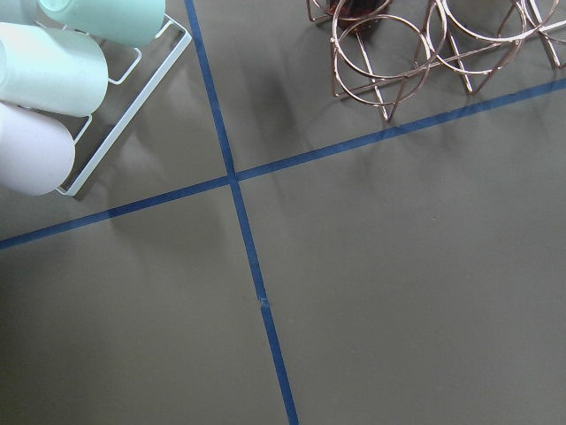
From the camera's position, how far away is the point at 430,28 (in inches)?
16.85

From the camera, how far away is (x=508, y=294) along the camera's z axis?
1.302 feet

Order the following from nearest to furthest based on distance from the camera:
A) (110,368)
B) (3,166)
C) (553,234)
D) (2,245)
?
(3,166) → (553,234) → (110,368) → (2,245)

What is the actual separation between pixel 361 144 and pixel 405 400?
0.26m

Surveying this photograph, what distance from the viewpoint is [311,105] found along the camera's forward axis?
17.30 inches

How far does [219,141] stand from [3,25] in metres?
0.21

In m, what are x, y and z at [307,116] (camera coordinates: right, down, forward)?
(0.025, -0.105, 0.439)

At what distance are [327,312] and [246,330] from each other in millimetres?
87

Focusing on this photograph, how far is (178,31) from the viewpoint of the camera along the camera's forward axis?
465 millimetres

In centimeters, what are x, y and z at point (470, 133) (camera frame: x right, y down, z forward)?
(18.8, -8.2, 41.5)

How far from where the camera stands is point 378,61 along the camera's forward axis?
17.06 inches

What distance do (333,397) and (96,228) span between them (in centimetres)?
31.1

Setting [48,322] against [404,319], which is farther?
[48,322]

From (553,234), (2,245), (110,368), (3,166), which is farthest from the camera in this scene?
(2,245)

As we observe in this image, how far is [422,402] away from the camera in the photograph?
15.70 inches

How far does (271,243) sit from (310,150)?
0.11m

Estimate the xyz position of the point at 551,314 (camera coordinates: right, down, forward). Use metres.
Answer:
(0.255, 0.095, 0.390)

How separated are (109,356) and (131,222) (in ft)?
0.48

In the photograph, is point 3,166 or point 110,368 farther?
point 110,368

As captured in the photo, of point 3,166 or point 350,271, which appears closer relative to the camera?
point 3,166

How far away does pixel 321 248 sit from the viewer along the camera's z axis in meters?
0.42

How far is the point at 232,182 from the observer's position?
444 millimetres

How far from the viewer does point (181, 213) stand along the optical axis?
0.45 metres
